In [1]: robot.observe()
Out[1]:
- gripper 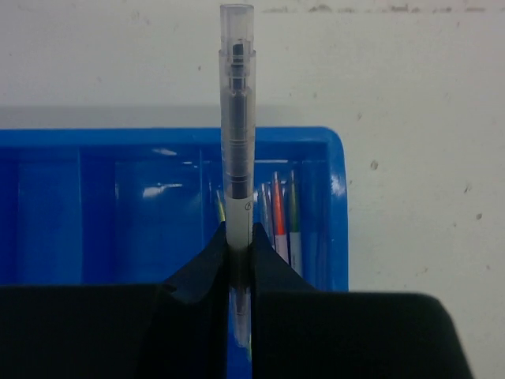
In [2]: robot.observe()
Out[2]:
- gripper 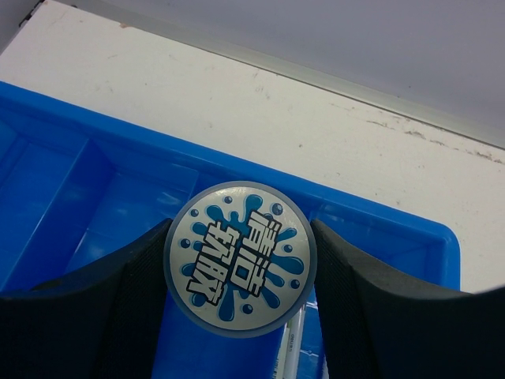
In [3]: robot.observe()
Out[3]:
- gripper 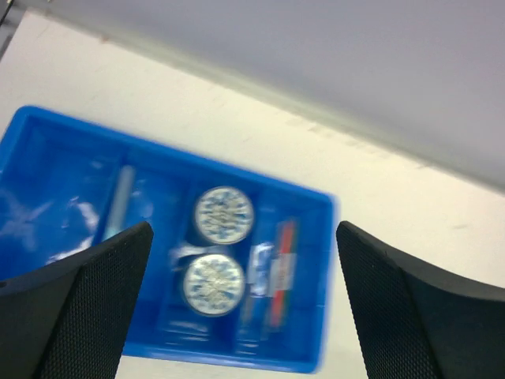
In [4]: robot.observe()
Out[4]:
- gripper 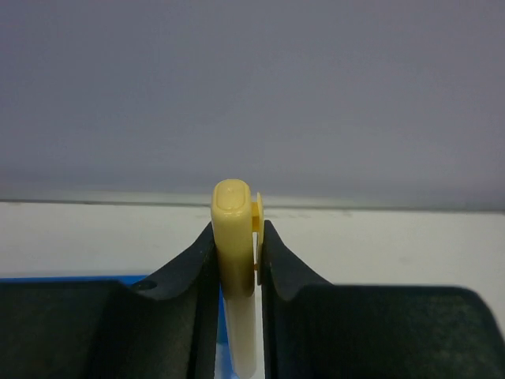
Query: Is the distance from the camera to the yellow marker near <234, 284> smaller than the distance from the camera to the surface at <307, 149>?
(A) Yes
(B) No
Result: (A) Yes
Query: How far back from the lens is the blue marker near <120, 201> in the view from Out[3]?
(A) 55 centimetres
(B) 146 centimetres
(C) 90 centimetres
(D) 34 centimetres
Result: (D) 34 centimetres
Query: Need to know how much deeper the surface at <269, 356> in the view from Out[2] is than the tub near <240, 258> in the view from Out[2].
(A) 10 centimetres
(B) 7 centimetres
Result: (A) 10 centimetres
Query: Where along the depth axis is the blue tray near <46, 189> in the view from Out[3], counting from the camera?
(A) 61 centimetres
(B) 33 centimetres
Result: (B) 33 centimetres
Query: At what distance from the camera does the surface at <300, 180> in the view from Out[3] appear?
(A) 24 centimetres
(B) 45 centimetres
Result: (B) 45 centimetres
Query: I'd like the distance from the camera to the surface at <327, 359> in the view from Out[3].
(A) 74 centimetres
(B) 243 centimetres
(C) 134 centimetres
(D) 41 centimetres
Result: (D) 41 centimetres
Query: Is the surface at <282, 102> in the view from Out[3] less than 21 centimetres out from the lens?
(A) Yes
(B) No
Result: (B) No
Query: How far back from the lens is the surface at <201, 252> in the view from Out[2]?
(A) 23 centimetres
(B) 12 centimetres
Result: (B) 12 centimetres
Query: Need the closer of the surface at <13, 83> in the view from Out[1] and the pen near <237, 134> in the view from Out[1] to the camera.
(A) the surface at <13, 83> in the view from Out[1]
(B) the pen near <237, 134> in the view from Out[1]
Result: (B) the pen near <237, 134> in the view from Out[1]
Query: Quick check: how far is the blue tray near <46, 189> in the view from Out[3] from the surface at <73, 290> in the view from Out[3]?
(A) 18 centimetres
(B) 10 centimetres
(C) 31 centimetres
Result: (C) 31 centimetres
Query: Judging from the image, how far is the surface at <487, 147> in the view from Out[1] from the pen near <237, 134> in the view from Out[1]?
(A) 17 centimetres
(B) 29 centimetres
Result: (B) 29 centimetres
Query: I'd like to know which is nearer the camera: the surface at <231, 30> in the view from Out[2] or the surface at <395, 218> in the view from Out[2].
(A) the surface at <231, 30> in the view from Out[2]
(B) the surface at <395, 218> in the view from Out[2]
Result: (B) the surface at <395, 218> in the view from Out[2]
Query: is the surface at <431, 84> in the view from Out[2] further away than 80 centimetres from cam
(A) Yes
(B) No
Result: (B) No
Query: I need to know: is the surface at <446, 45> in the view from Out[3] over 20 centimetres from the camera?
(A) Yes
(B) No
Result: (A) Yes
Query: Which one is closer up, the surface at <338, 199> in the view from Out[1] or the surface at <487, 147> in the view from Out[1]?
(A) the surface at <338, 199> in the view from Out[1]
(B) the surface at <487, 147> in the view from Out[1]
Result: (A) the surface at <338, 199> in the view from Out[1]
